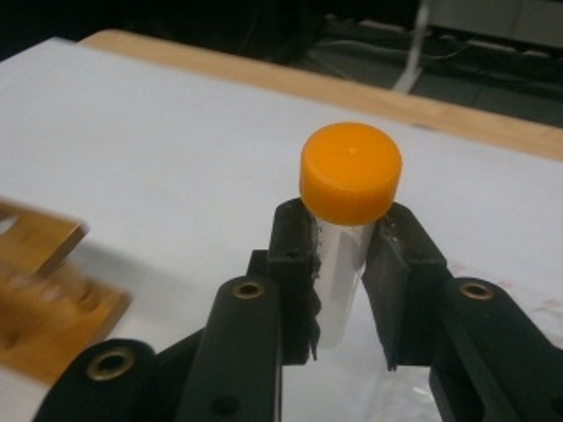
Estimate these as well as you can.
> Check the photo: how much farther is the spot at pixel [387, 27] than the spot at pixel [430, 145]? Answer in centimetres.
164.1
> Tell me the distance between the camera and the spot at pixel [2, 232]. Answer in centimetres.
21.2
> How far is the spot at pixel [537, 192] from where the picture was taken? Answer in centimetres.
33.8
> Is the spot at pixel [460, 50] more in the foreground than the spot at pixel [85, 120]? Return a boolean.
false
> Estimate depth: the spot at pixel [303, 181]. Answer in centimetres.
6.8
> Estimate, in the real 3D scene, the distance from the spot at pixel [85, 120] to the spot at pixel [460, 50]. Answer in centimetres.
189.0
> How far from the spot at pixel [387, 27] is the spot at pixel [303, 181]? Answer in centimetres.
227.1
